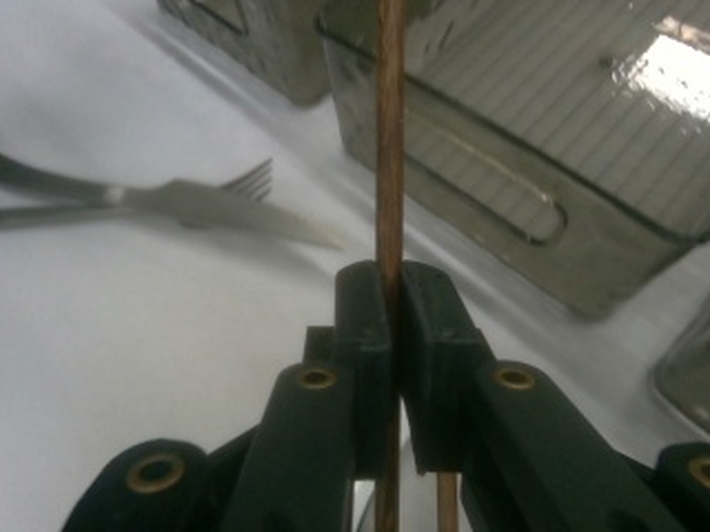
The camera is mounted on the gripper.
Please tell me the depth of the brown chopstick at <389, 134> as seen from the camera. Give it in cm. ~8.4cm
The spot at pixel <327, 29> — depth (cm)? ~18.0cm
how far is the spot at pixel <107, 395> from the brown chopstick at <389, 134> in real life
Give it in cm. ~18.6cm
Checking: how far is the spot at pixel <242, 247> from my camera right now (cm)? ~23.3cm
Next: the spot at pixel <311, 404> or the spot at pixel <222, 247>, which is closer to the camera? The spot at pixel <311, 404>
